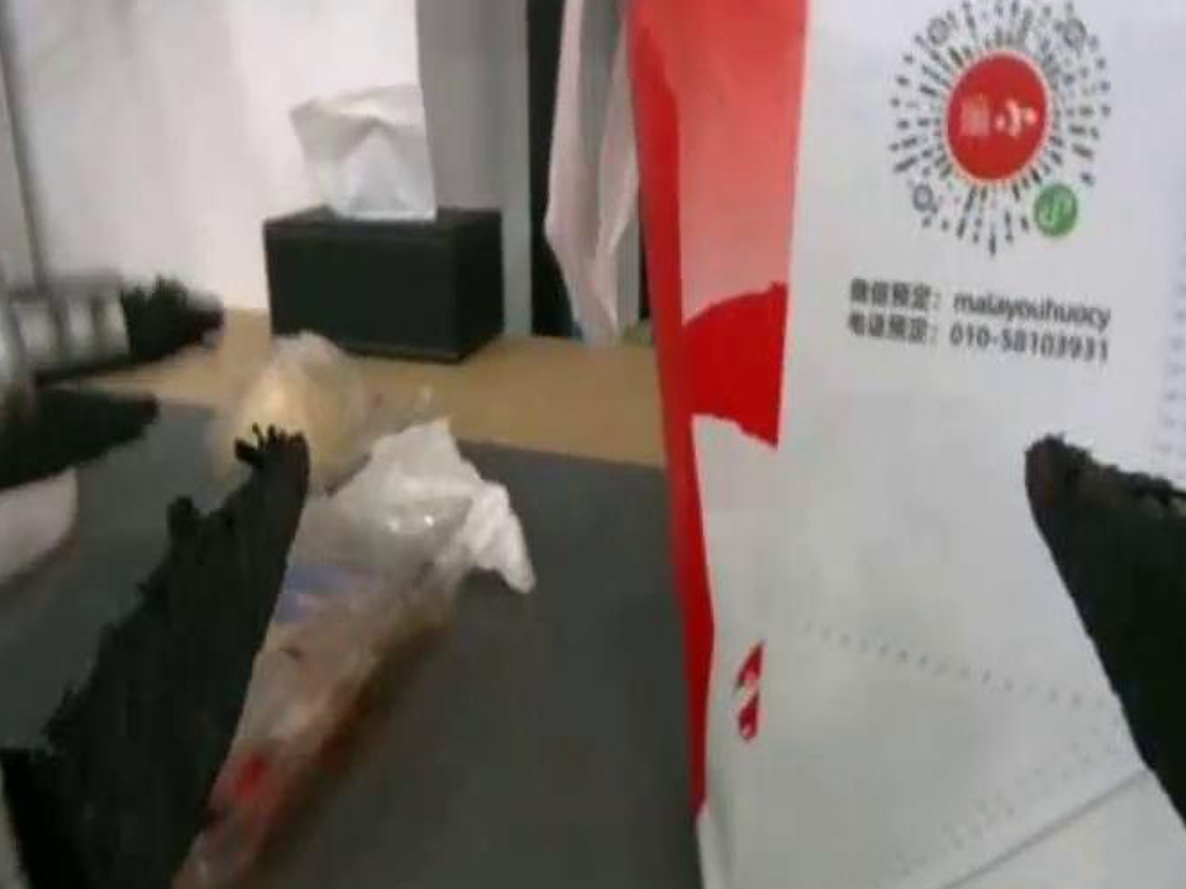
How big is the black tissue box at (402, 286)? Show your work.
Real span ≈ 22.7 cm
Opposite edges: (269, 286), (501, 286)
Span in pixels = 501 − 269 = 232 px
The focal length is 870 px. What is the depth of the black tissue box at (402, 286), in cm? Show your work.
Depth = focal length × real span / span in pixels = 870 × 22.7 / 232 = 85.1 cm
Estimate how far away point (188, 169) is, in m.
1.004
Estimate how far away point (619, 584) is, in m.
0.468
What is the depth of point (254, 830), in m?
0.289
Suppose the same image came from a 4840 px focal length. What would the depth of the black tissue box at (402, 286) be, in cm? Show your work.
Depth = focal length × real span / span in pixels = 4840 × 22.7 / 232 = 473.6 cm
